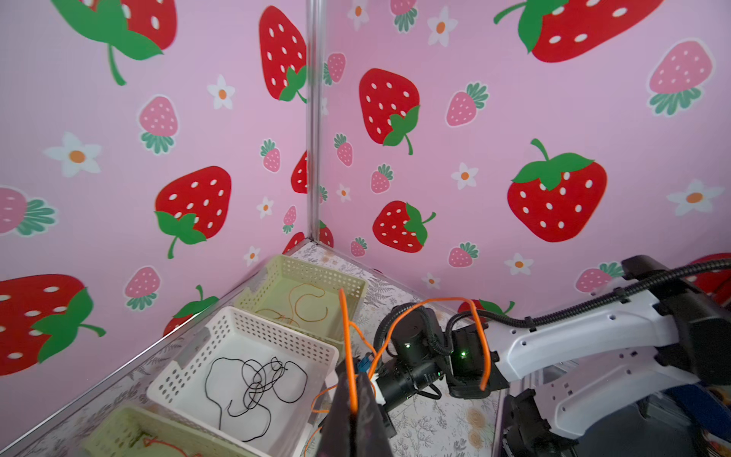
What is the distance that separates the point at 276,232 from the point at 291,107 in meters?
0.367

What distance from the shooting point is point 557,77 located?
1.547ft

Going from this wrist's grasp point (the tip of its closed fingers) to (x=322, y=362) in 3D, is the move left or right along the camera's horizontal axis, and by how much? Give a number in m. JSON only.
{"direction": "left", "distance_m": 0.073}

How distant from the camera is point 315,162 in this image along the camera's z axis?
863 millimetres

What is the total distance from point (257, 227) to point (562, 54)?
2.603 feet

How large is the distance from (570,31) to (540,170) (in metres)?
0.226

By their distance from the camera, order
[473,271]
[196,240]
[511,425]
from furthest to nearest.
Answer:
[473,271] > [196,240] > [511,425]

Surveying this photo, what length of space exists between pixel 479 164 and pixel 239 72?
584mm

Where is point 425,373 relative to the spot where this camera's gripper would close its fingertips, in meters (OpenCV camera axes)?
(0.105, 0.133, 0.281)

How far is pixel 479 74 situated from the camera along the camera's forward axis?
532 millimetres

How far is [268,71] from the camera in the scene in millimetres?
626

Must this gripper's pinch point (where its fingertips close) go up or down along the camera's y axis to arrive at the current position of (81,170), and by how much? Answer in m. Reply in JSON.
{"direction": "up", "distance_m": 0.156}

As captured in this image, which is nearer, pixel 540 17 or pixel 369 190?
pixel 540 17

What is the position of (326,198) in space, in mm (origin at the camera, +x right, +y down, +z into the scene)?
(-102, -140, 926)

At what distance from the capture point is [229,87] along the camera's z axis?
559 millimetres

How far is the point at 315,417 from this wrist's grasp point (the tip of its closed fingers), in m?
0.431

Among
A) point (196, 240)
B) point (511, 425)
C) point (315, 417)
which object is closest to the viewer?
point (315, 417)

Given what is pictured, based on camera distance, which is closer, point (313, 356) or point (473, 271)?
point (313, 356)

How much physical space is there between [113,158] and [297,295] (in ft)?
1.618

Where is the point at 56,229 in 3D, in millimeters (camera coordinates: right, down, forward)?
(-481, -17, 411)

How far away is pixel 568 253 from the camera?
1.924 ft

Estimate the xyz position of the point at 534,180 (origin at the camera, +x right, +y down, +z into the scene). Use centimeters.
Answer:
(39.6, -12.1, 56.1)

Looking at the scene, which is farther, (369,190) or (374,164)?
(369,190)

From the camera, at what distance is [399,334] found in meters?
0.357

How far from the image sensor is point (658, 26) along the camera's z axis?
0.390 m

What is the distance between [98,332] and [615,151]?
1.052 meters

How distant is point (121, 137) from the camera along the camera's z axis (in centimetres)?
43.9
